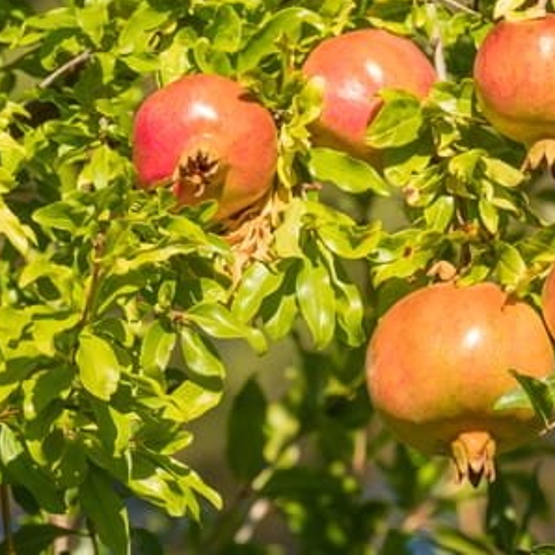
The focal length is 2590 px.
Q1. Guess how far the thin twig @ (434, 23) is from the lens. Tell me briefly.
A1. Maybe 1.40 m.

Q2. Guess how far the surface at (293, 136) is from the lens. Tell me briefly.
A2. Around 1.32 m.

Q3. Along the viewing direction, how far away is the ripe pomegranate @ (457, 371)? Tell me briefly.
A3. Looks like 1.26 m.

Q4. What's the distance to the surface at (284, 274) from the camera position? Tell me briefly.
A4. 1.32 m.

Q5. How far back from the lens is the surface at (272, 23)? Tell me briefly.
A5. Roughly 1.34 m.

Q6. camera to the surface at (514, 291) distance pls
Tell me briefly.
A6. It's roughly 1.29 m from the lens.

